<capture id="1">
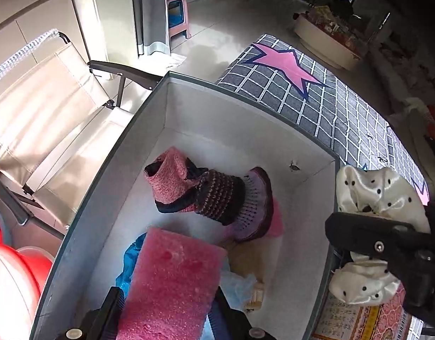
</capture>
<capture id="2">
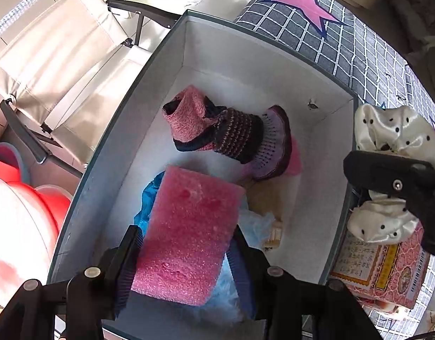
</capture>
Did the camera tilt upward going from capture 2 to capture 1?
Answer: Yes.
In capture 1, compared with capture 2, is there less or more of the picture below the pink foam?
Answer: Less.
